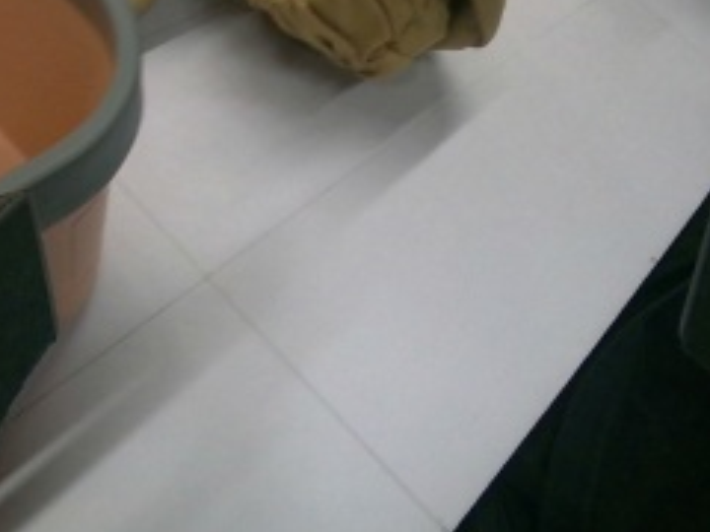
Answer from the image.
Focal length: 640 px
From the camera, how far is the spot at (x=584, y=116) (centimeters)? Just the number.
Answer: 30.2
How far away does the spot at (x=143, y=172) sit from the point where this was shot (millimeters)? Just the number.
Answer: 214
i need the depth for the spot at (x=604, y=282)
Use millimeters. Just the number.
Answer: 257
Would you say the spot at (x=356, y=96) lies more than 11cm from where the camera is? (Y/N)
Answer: Y
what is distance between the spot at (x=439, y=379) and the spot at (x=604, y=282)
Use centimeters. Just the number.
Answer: 8.9
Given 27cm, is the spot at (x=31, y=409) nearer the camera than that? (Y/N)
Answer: Y
